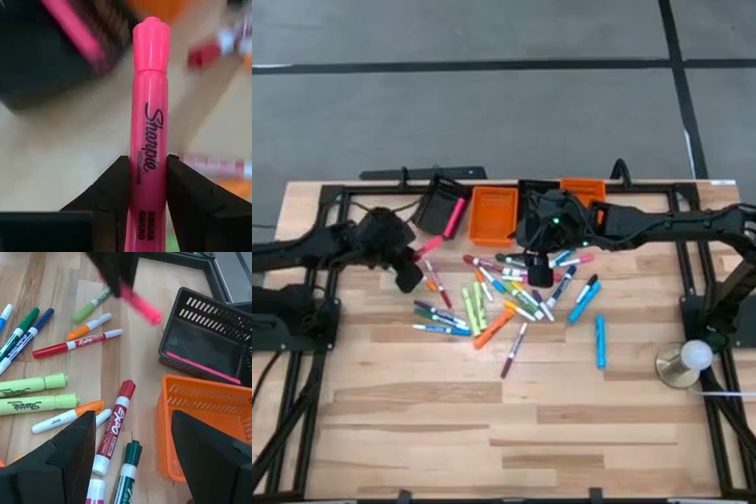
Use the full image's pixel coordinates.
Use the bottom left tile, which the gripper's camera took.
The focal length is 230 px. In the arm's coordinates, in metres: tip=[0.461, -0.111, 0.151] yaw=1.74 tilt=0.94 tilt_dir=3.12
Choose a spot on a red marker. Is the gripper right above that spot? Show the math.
Red marker: pixel (118, 419)
Where the gripper would land: (85, 472)
Gap right in the picture ≈ 0.032 m
Gap up in the picture ≈ 0.056 m
Picture right, in the arm's axes = (cos(yaw), sin(yaw)) = (cos(1.74), sin(1.74)) = (-0.168, 0.986)
Picture up, in the arm's axes = (-sin(yaw), cos(yaw)) = (-0.986, -0.168)
Move = gap right × picture right + gap up × picture up = 0.032 × (-0.168, 0.986) + 0.056 × (-0.986, -0.168) = (-0.061, 0.022) m
New position = tip + move = (0.461, -0.111) + (-0.061, 0.022) = (0.400, -0.089) m
Distance to move = √((-0.061)² + 0.022²) = 0.065 m
Lined up (within 0.02 m)? 0.065 ≥ 0.02, so no
